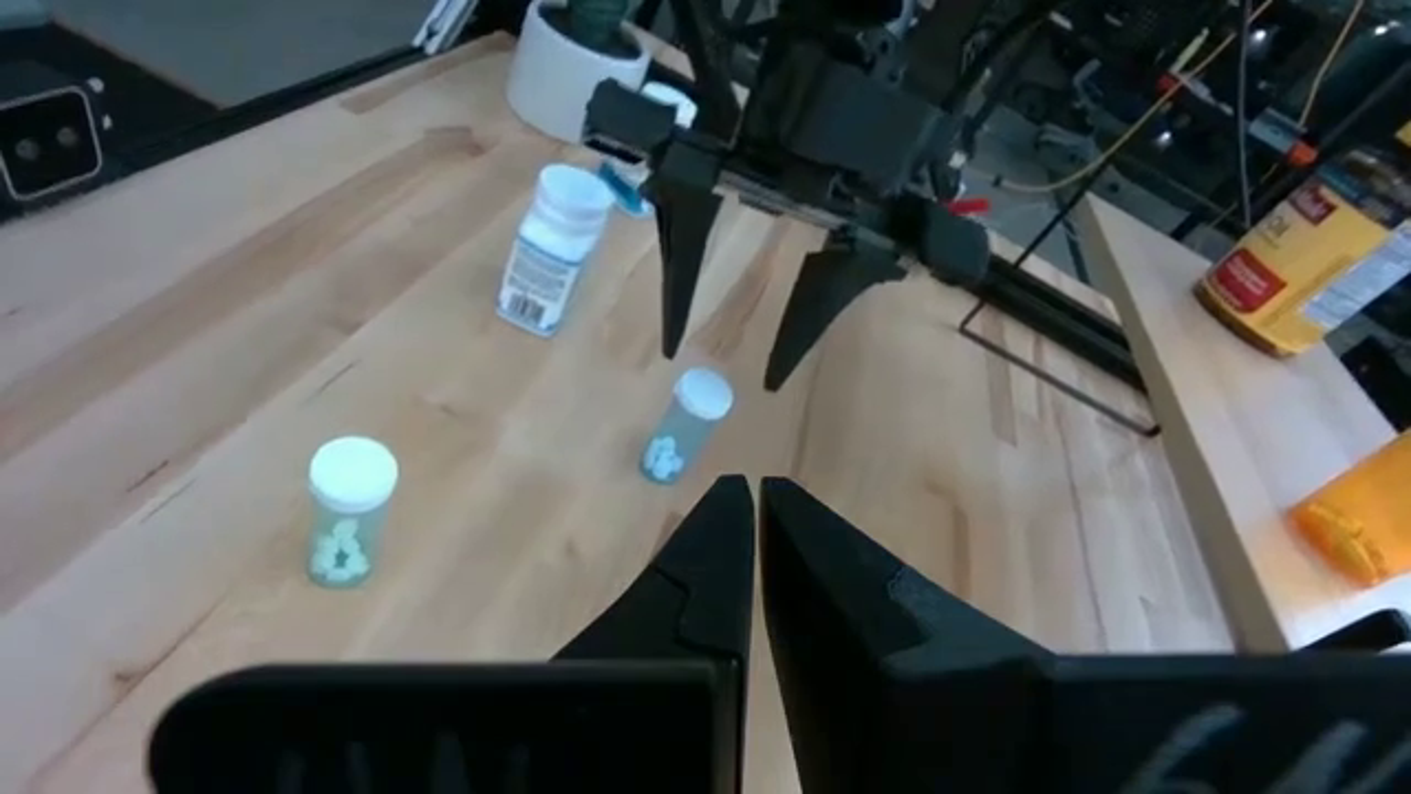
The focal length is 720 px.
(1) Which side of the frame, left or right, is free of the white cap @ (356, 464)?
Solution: right
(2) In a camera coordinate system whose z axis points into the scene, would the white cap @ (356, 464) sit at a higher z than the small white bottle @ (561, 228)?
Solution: no
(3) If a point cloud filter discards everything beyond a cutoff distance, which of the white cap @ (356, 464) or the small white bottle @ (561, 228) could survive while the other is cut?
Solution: the white cap
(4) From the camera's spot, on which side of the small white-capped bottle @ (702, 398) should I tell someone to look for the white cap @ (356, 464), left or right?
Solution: left
